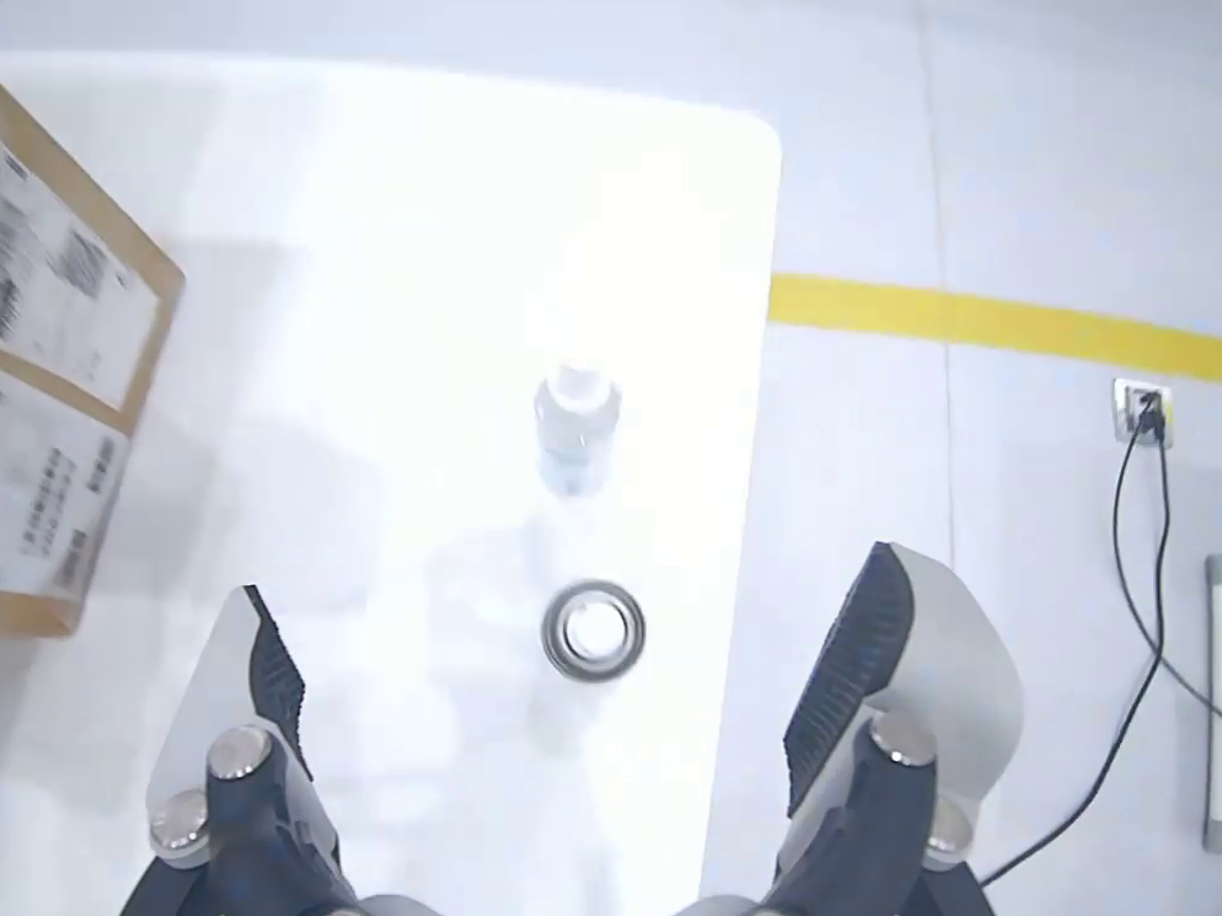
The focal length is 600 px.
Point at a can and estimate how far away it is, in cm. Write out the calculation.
Location: (595, 626)
Opposite edges: (593, 580), (593, 684)
Size in the image = 684 - 580 = 104 px
Physical size ≈ 5.6 cm
Distance from the camera = focal length × physical size / size in the image = 600 × 5.6 / 104 = 32.3 cm
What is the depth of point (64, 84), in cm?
39.4
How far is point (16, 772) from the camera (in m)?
0.317
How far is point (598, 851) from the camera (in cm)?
31.7
